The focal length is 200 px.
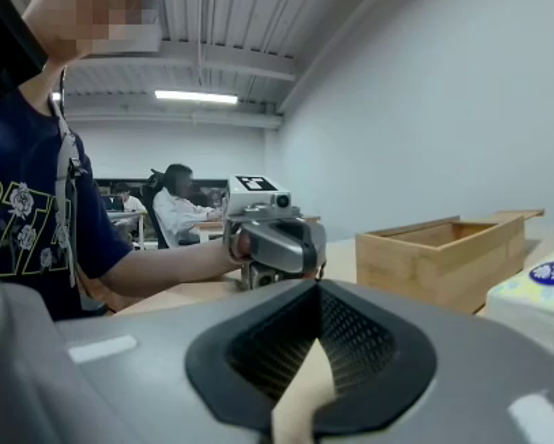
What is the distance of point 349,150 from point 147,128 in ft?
12.82

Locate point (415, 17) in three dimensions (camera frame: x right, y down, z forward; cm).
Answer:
(93.5, -143.0, 77.7)

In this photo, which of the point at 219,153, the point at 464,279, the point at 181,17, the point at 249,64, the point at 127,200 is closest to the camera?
the point at 464,279

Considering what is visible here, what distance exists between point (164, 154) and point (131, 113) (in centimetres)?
98.6

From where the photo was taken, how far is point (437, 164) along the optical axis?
975 millimetres

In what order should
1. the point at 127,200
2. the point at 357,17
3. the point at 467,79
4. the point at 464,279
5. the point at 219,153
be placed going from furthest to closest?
the point at 219,153, the point at 127,200, the point at 357,17, the point at 467,79, the point at 464,279

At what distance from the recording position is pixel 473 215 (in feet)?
2.67

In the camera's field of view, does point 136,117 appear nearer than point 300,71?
No

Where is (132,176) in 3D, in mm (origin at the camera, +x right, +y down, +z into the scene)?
(-2794, -749, 3606)

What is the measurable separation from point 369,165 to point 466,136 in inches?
33.44

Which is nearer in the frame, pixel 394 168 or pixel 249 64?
pixel 394 168

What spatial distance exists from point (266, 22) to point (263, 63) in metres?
0.62

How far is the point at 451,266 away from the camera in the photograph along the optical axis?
12.6cm

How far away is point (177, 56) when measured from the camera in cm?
206.0

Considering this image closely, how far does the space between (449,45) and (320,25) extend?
1.83 meters

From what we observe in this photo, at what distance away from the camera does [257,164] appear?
13.741ft

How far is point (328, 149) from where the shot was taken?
216.3 centimetres

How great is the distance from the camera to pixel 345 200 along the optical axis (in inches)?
78.01

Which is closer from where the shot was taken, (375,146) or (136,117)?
(375,146)

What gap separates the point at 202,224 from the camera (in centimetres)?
124.8

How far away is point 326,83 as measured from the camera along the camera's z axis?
2.04 metres

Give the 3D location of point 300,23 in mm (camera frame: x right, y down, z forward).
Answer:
(175, -2389, 1784)

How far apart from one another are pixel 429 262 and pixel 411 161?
1.37m
